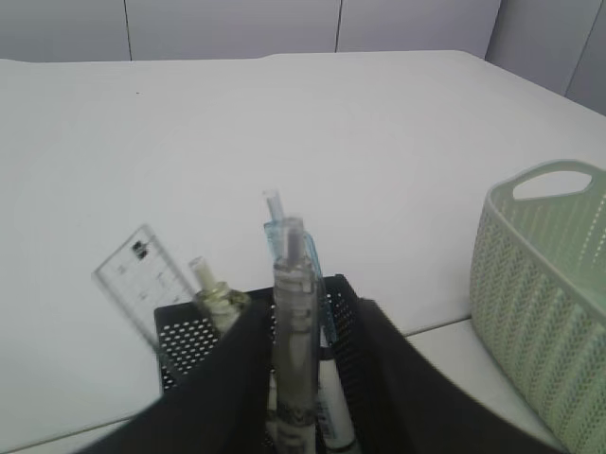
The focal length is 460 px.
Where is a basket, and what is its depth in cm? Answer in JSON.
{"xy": [544, 285], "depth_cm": 22.7}
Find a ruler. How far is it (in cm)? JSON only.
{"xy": [143, 285], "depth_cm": 13.5}
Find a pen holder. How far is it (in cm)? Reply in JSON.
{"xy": [190, 345], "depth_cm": 15.3}
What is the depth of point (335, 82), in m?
0.693
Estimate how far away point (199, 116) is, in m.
0.544
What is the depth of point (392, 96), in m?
0.669
